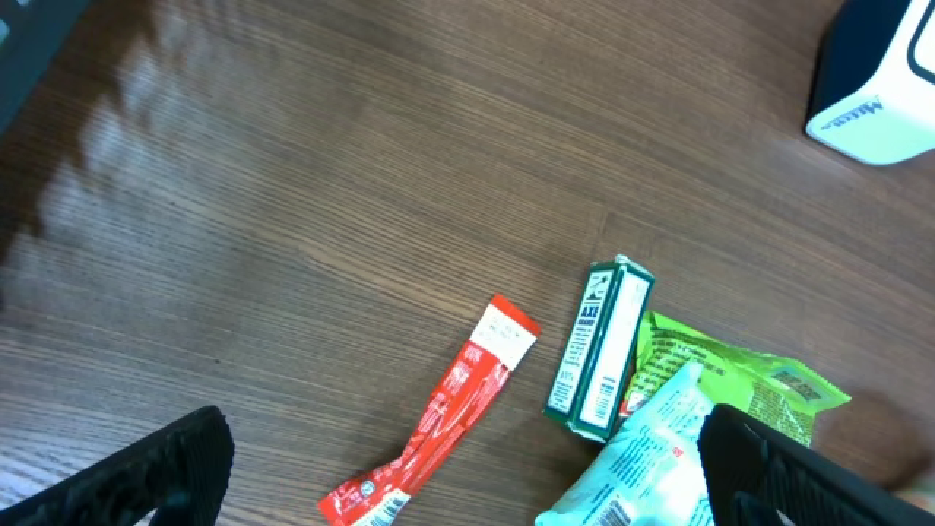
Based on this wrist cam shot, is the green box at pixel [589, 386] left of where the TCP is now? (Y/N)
N
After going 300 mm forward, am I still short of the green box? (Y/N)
N
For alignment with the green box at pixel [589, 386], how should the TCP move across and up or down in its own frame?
right: 64 mm / down: 95 mm
